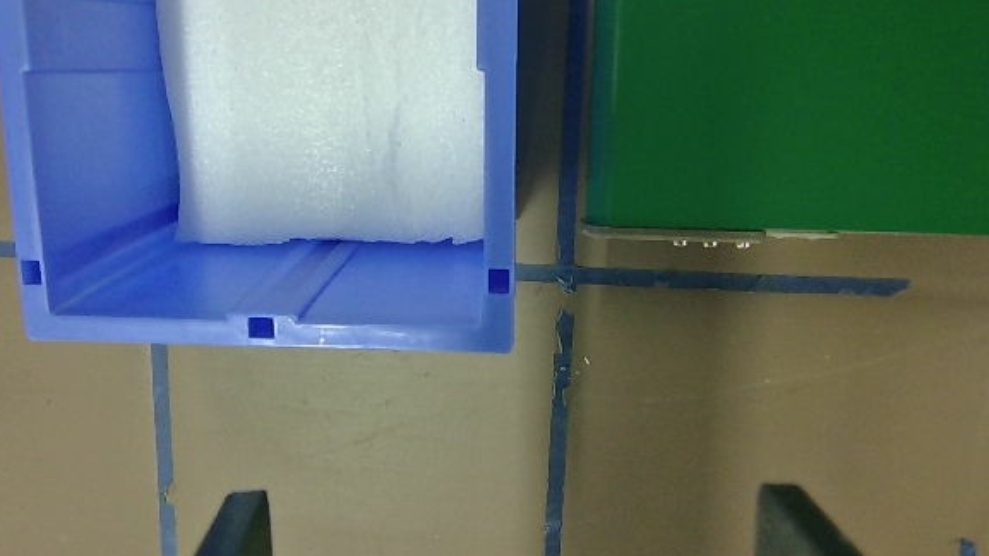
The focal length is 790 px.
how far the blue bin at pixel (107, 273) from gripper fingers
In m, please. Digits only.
0.270
